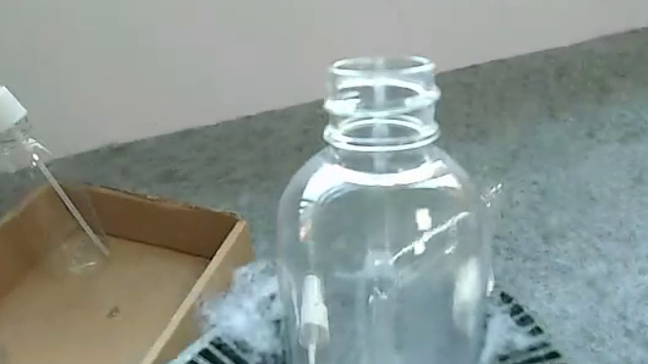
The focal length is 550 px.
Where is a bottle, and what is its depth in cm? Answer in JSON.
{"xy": [383, 227], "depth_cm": 10.5}
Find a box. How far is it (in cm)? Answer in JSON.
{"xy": [84, 338], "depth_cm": 31.7}
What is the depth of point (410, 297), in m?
0.107
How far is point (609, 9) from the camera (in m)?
0.525
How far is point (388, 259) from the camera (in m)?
0.105
